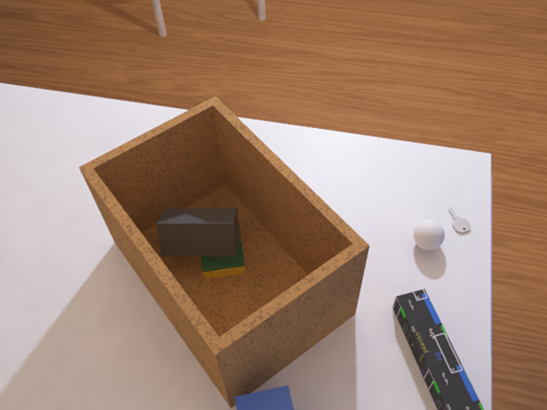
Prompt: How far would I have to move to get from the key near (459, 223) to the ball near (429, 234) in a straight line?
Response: 7.9 centimetres

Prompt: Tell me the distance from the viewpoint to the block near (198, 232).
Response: 72.9 centimetres

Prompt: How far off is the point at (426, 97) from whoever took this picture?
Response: 185.8 centimetres

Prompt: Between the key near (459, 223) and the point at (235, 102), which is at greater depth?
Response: the point at (235, 102)

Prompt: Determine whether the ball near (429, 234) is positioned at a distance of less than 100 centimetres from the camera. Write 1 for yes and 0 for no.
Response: 1

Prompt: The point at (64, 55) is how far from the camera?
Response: 203.9 centimetres

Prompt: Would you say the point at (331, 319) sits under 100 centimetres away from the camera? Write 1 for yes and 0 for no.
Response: 1

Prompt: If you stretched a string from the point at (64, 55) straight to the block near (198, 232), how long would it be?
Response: 157.9 centimetres

